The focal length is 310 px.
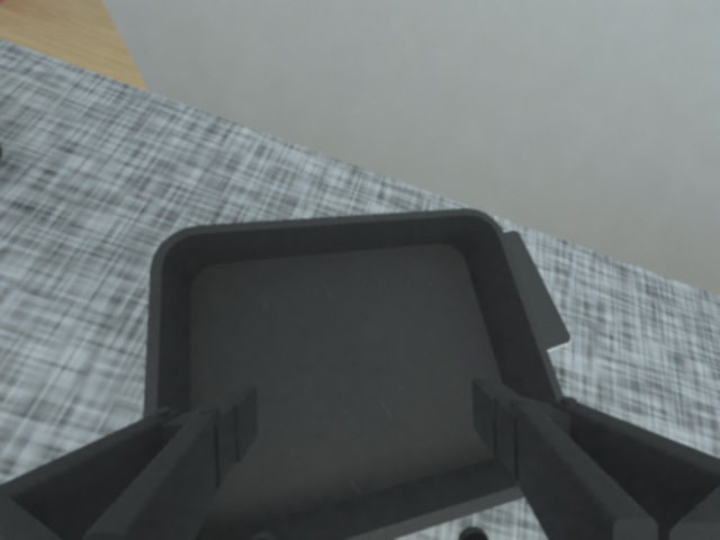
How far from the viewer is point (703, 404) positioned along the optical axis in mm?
339

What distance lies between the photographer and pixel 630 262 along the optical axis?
0.850 metres

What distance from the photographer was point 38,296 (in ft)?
0.850

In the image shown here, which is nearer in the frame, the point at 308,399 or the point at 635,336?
the point at 308,399

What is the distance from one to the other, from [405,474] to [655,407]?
286 millimetres

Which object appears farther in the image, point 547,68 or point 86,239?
point 547,68

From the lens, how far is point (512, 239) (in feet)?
1.183

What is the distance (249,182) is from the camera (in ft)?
1.092

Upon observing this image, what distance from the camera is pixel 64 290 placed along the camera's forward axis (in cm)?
26.4

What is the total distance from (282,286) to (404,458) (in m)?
0.188

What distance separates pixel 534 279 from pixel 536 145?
1.308 feet

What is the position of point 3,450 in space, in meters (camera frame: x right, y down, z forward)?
(-0.257, 0.130, 0.221)

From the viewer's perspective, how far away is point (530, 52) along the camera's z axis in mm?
471

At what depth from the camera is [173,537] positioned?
0.236 ft

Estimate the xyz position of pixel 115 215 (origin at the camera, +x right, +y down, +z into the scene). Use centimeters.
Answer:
(-23.5, -5.2, 29.4)

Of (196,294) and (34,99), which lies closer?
(196,294)

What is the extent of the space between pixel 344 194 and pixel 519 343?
0.767 feet

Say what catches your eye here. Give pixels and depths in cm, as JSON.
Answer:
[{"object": "bin", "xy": [347, 365], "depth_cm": 28.2}]
